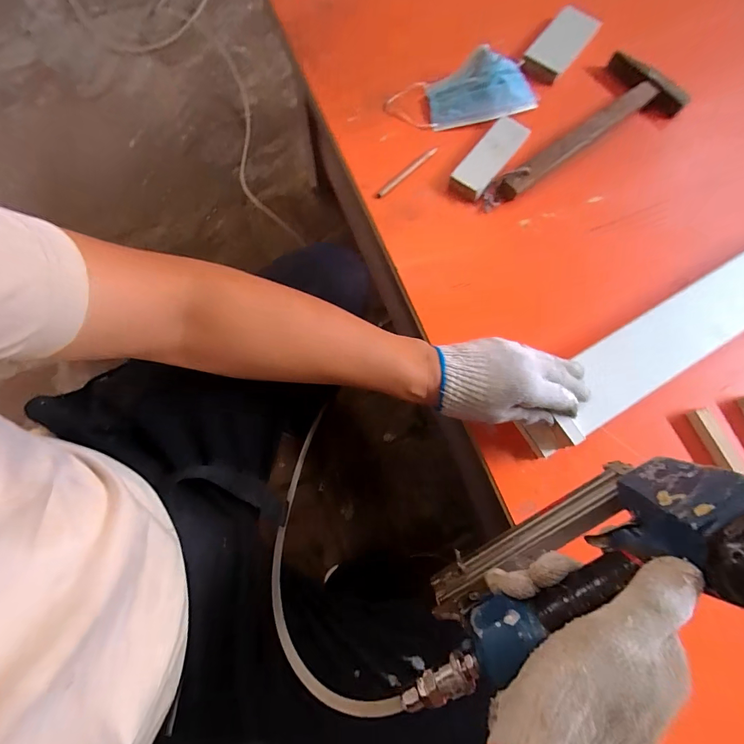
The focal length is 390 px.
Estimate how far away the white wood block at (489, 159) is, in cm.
55.4
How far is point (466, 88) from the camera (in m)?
0.543
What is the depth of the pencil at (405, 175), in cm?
55.1
